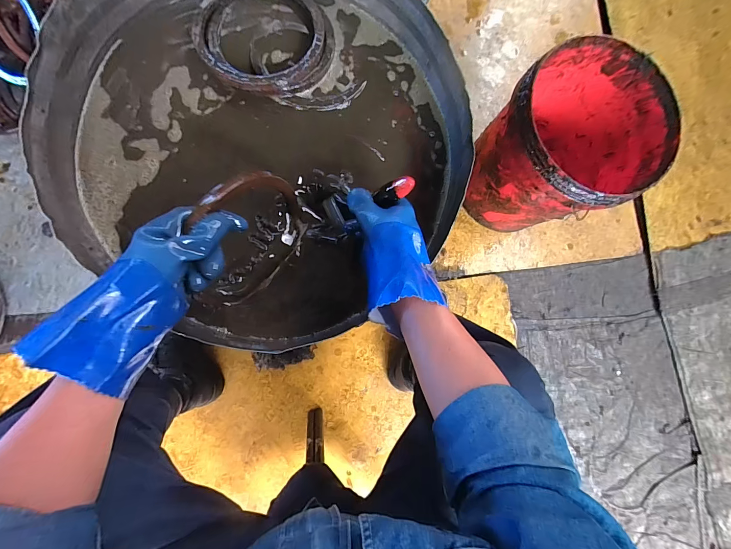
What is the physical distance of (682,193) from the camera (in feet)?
2.950

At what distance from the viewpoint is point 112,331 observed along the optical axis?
289 mm

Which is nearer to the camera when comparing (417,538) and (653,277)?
(417,538)

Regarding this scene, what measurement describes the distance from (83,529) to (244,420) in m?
0.498

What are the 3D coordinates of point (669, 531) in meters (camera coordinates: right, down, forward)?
(0.756, 0.638, 0.806)

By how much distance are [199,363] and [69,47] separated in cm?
54.7

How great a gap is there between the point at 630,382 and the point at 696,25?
3.845 ft

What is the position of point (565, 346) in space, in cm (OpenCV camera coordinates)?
(50.8, 18.4, 82.3)

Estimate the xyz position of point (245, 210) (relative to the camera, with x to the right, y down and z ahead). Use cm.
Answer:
(-17.5, -9.3, 47.2)

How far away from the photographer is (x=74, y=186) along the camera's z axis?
0.443 meters

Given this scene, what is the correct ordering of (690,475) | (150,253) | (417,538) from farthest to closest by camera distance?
(690,475) → (150,253) → (417,538)

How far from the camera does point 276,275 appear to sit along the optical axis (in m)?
0.471

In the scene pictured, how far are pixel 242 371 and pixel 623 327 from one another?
95.3 cm

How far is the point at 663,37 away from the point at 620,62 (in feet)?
2.225

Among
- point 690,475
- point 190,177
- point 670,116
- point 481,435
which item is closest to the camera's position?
point 481,435

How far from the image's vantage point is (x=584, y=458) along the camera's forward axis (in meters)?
0.812

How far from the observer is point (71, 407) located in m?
0.270

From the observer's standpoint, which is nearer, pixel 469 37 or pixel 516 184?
pixel 516 184

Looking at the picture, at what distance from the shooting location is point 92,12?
0.427 meters

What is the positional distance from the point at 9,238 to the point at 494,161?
1.034 metres

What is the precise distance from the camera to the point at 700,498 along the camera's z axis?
2.654ft

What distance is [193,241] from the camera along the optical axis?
33.3 centimetres

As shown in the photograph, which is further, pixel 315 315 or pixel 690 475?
pixel 690 475
